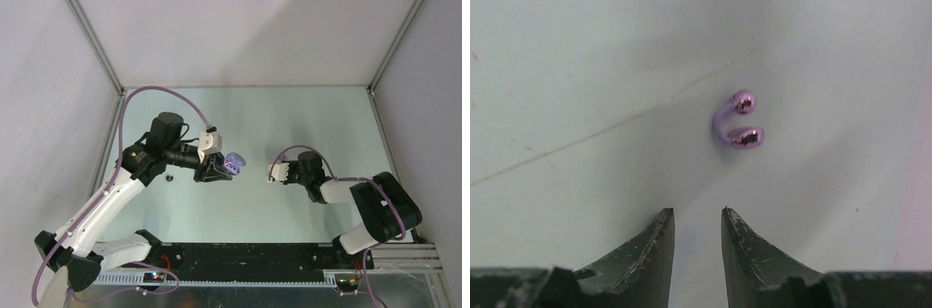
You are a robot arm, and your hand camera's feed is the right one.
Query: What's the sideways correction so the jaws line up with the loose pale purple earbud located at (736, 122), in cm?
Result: The off-center distance of the loose pale purple earbud located at (736, 122) from the gripper centerline is 2 cm to the right.
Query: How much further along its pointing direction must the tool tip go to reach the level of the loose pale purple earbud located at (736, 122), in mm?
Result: The forward offset of the loose pale purple earbud located at (736, 122) from the gripper's fingertips along the gripper's axis is 50 mm.
